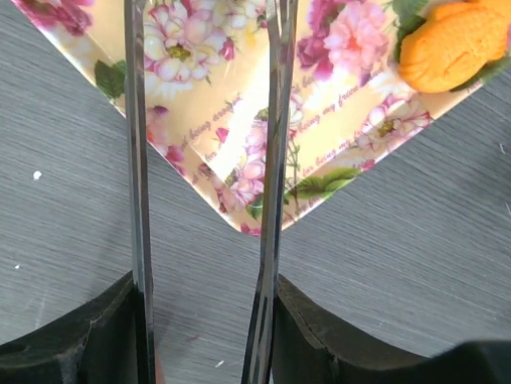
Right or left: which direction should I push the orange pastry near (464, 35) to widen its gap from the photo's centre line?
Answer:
right
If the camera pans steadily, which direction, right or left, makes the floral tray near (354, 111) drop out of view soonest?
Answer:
left
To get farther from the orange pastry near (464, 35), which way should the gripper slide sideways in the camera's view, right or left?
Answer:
left
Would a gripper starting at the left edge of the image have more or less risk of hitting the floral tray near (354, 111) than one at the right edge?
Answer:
less
